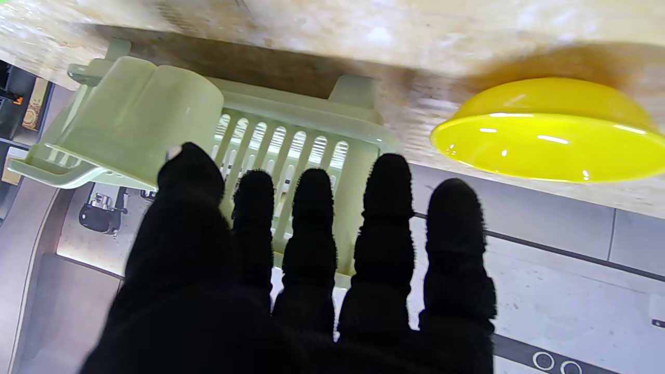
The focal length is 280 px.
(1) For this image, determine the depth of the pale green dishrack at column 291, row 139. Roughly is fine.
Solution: approx. 269 mm
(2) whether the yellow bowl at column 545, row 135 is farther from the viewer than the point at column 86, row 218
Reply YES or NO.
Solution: NO
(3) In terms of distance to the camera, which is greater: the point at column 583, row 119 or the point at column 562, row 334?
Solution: the point at column 562, row 334
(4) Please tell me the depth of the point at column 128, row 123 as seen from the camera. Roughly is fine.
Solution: approx. 222 mm
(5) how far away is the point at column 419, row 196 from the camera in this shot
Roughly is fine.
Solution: approx. 541 mm
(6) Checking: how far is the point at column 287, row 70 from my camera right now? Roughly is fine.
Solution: approx. 304 mm
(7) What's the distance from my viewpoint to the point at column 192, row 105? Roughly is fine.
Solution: approx. 231 mm
